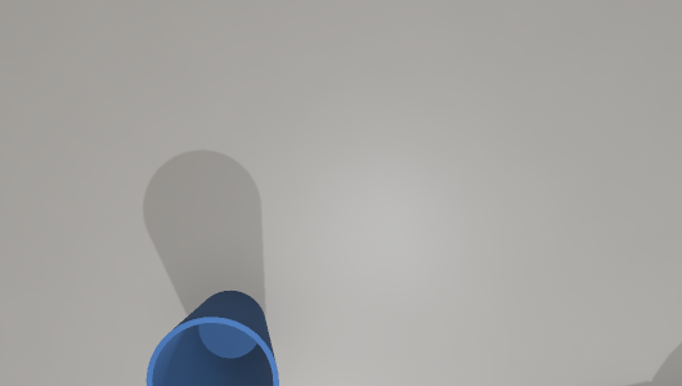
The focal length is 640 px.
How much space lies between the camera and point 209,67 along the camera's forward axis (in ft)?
1.330

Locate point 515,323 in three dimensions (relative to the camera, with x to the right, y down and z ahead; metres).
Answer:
(0.114, 0.086, 0.436)

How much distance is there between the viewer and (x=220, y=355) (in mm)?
418

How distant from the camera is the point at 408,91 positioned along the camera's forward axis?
417 mm

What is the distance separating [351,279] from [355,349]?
0.047 metres

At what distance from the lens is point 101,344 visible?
414 mm

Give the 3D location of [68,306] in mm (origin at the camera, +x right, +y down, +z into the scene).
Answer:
(-181, 76, 411)

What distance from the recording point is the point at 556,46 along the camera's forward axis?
423 millimetres

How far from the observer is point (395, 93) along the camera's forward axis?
1.367ft

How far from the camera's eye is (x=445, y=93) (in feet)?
1.376

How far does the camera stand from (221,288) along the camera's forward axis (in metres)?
0.418

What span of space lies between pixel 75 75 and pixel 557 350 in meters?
0.366

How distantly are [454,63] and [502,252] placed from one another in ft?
0.419
